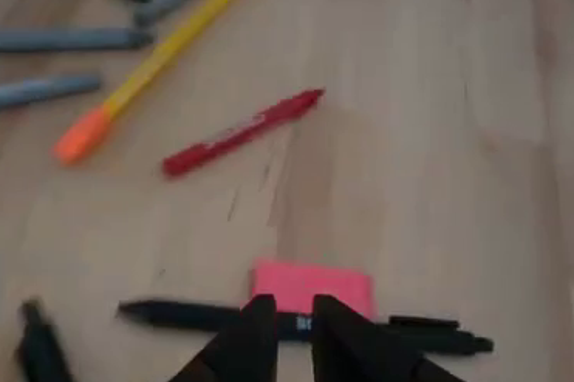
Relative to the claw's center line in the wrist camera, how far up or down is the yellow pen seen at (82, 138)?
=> 2.5 centimeters up
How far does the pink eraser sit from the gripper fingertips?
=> around 8.3 centimeters
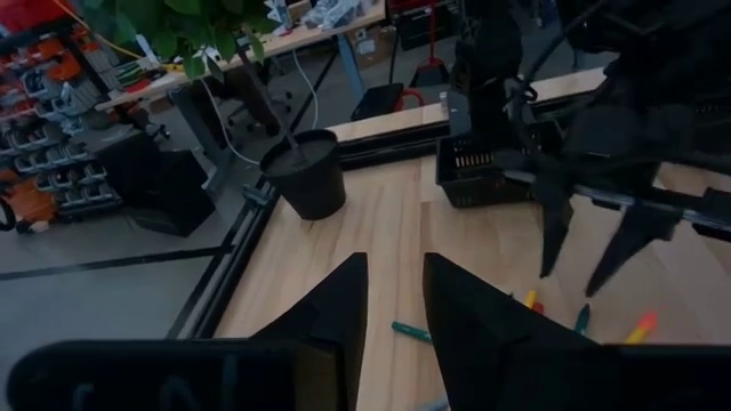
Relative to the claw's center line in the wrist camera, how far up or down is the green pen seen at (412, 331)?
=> 18.0 centimeters down
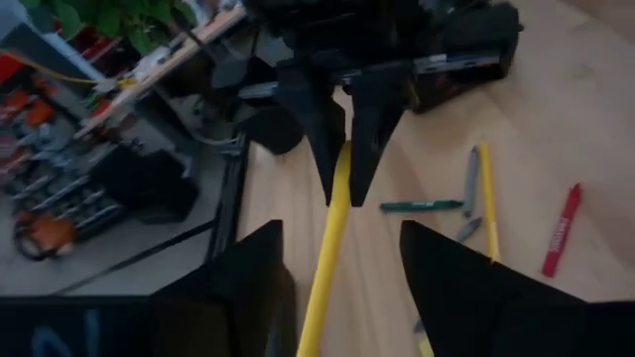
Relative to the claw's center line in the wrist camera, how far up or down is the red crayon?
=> 7.6 centimeters down
